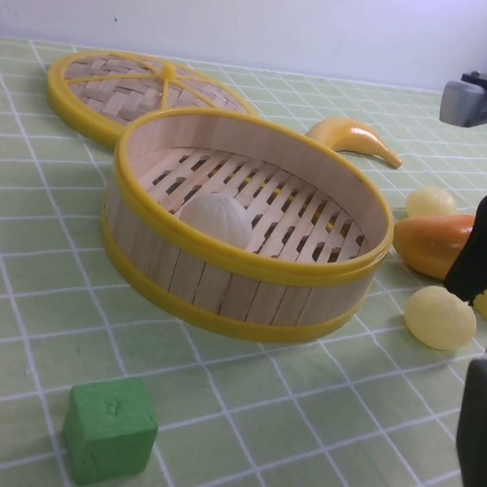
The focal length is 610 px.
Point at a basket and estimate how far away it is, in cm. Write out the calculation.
Location: (276, 291)
Endpoints: (110, 183), (375, 271)
Apparent size = √((375 − 110)² + (271 − 183)²) = 279 px
True size ≈ 18.9 cm
Depth = focal length × true size / apparent size = 610 × 18.9 / 279 = 41.3 cm
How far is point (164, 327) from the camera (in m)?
0.388
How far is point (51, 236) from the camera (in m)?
0.425
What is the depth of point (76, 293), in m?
0.387
